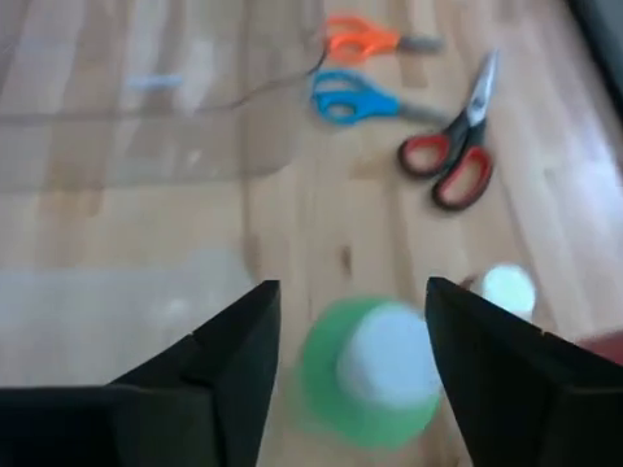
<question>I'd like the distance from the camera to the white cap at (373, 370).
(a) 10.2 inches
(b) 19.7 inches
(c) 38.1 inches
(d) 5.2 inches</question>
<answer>d</answer>
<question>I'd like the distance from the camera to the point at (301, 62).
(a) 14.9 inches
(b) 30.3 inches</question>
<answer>a</answer>
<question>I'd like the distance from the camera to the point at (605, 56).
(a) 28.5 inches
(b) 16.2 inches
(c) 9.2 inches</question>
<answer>b</answer>
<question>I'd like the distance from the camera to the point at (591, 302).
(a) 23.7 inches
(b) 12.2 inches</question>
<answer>b</answer>
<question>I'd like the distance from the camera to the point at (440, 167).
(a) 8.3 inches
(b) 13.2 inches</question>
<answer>b</answer>
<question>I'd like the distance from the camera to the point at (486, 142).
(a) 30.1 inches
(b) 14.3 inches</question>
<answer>b</answer>
